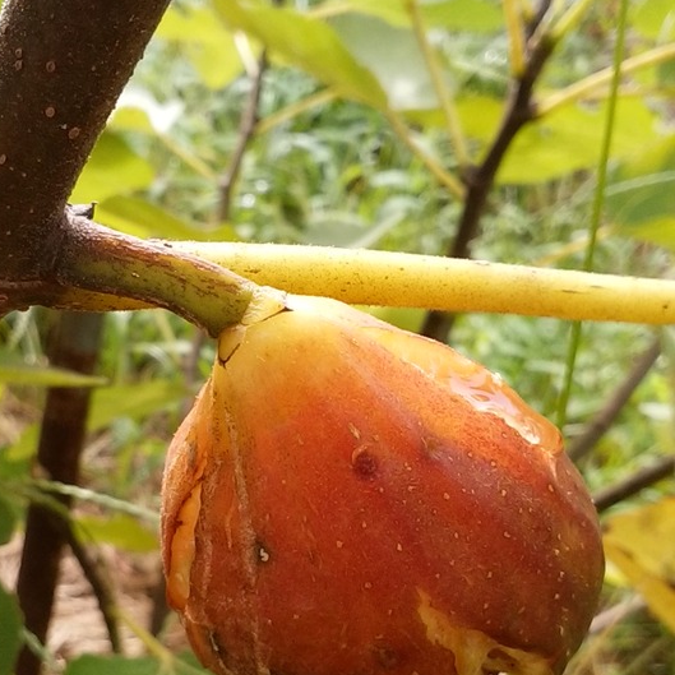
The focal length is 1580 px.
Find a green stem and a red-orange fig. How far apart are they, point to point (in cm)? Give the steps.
Green stem: at (146, 278), depth ≈ 17.0 cm
Red-orange fig: at (374, 526), depth ≈ 17.1 cm
Offset across the image ≈ 3.6 cm
Depth offset = 17.1 − 17.0 = 0.1 cm
Total distance = √(offset across the image² + depth offset²) = √(3.6² + 0.1²) = 3.6 cm
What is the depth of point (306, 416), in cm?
17.3
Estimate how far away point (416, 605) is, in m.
0.173
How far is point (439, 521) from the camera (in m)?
0.173
